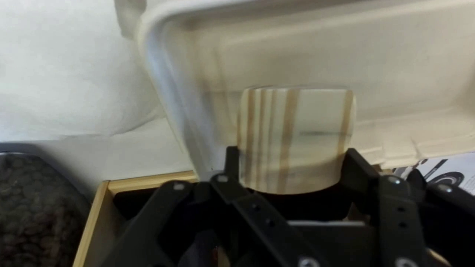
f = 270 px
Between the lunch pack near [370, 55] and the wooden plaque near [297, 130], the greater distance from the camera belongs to the lunch pack.
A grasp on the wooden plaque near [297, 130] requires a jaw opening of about 6.5 cm.
